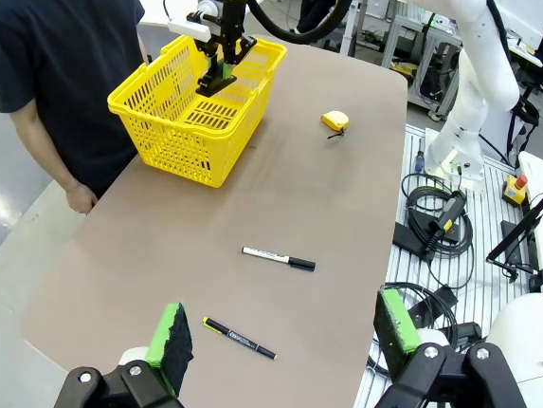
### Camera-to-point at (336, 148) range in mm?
818

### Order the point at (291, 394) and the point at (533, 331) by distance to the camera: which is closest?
point at (533, 331)

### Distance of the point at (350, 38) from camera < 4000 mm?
Yes.

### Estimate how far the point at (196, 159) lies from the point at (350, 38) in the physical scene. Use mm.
2139

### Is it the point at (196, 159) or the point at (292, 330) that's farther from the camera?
point at (196, 159)

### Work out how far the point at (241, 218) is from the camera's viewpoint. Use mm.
670

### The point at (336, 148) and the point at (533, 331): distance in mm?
600

